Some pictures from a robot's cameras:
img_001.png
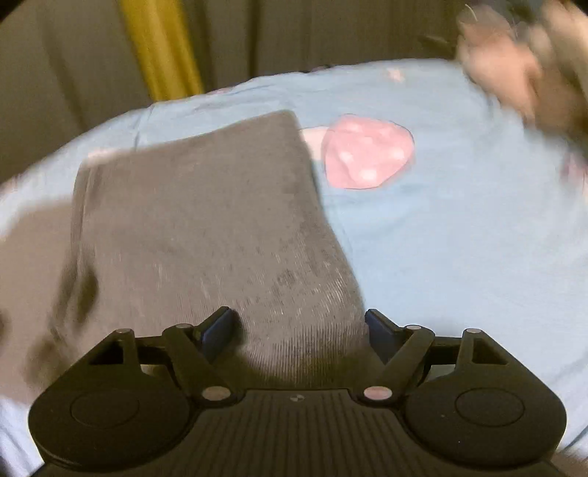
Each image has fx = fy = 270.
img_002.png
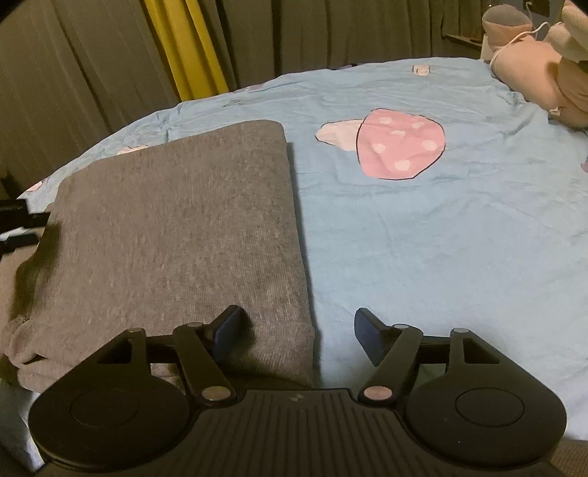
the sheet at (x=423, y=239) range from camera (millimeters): 199
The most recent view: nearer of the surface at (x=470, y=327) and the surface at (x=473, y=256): surface at (x=470, y=327)
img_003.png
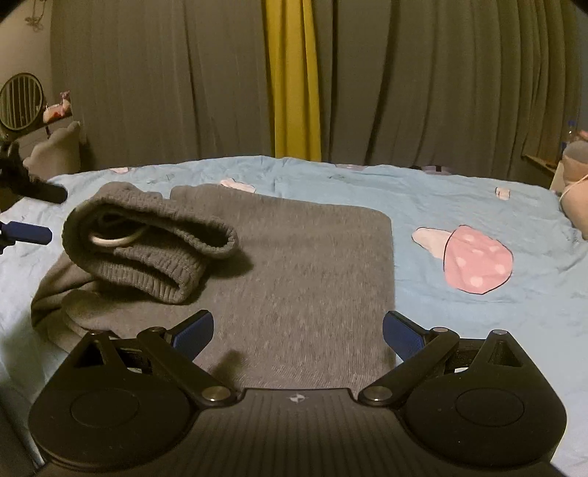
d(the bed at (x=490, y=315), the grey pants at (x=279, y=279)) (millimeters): 227
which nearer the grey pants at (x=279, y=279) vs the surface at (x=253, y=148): grey pants at (x=279, y=279)
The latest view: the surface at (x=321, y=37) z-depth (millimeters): 895
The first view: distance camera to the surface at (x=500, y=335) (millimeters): 162
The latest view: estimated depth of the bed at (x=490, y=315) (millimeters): 232
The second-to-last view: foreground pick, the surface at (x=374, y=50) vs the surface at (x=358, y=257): surface at (x=358, y=257)
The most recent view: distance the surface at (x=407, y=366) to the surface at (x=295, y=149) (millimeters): 1204
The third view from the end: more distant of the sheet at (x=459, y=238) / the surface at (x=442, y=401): sheet at (x=459, y=238)
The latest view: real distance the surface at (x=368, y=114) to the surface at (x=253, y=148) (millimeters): 564
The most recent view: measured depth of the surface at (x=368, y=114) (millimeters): 1103
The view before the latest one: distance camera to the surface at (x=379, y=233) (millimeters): 210
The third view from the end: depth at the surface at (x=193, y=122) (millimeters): 417
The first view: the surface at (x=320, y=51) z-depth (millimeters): 1000
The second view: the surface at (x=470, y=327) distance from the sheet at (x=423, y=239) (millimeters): 80
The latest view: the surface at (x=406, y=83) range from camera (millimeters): 1007
